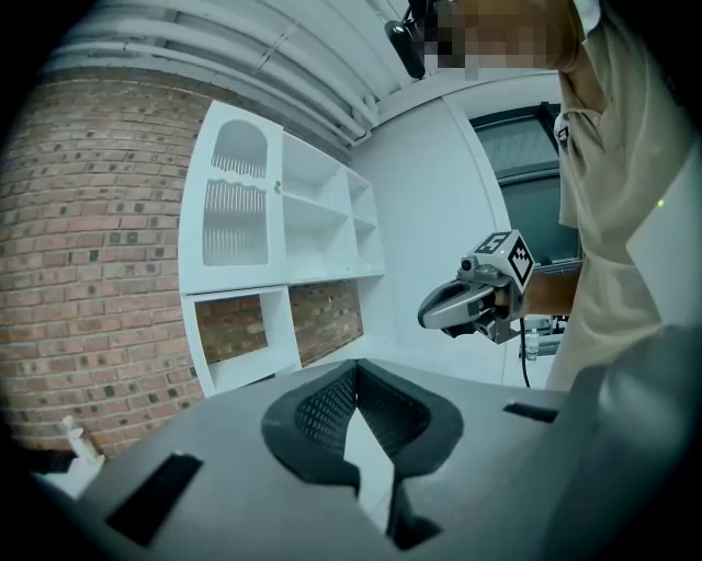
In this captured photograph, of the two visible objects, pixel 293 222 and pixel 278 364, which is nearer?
pixel 278 364

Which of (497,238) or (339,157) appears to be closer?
(497,238)

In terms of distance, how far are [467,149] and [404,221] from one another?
2.578ft

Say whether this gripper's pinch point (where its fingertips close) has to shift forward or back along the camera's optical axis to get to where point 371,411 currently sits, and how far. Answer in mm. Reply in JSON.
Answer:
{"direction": "back", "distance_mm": 28}

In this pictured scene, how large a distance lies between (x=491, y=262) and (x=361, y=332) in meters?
1.250

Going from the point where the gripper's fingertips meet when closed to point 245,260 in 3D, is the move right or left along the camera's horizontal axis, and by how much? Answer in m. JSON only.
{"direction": "left", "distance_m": 0.311}

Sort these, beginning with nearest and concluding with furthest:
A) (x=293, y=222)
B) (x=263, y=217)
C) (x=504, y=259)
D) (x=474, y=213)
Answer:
(x=504, y=259)
(x=263, y=217)
(x=293, y=222)
(x=474, y=213)

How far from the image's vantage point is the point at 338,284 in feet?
3.928

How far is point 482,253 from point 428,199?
3.781ft

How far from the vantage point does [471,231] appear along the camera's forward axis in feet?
3.261

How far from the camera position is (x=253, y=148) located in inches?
17.09

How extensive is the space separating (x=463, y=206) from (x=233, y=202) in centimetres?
132.6

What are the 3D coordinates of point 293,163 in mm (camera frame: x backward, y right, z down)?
(-745, -318, -617)

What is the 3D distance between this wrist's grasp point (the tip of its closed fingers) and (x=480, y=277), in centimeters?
21.7

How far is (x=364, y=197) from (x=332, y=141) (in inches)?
34.61

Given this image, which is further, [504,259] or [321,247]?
[321,247]

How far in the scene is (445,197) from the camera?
106.5cm

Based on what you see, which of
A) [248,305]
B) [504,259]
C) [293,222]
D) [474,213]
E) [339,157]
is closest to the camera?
[504,259]

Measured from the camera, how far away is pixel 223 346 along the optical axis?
0.567 m

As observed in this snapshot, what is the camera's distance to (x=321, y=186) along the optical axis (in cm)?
95.7

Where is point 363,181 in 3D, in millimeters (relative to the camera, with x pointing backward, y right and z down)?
(-1033, 70, -675)

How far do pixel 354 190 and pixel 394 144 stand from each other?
721 mm

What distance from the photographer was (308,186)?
955 millimetres

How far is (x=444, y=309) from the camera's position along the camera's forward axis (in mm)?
190

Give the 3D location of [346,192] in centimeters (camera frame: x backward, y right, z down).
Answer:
(-86.5, -4.1, -49.3)

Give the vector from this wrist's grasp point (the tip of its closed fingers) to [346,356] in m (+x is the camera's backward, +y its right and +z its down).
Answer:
(-0.902, -0.055, 0.446)

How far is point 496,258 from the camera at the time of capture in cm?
18.5
